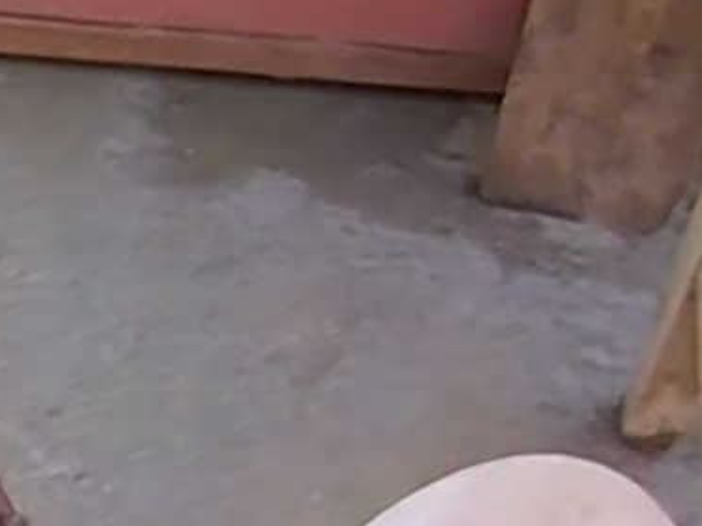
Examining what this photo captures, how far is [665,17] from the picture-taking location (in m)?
0.93

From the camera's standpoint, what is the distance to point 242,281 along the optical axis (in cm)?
99.7

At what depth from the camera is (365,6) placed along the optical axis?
3.250 feet

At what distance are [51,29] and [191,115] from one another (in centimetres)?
13.5

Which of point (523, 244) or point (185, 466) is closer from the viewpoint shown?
point (185, 466)

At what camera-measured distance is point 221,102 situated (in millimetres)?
1089

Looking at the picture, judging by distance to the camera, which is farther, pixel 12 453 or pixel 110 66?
pixel 110 66

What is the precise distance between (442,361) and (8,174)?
384 millimetres

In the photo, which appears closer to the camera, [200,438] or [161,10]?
[200,438]

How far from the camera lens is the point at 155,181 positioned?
105.5 cm

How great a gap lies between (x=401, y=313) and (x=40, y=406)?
0.926ft

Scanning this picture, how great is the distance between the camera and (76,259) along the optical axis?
3.270ft

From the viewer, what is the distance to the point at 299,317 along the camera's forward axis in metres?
0.97

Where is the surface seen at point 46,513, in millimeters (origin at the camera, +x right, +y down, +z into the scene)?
(-219, 180, 902)

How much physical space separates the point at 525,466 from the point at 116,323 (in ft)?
1.13

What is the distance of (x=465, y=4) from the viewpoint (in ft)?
3.23

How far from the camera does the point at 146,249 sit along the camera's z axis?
3.384ft

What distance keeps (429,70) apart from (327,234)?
0.16 metres

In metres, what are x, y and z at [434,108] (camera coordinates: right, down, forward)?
(0.068, -0.126, 1.063)

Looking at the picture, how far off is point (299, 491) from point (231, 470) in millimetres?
51

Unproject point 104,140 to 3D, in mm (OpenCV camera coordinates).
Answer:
(-206, -103, 1069)
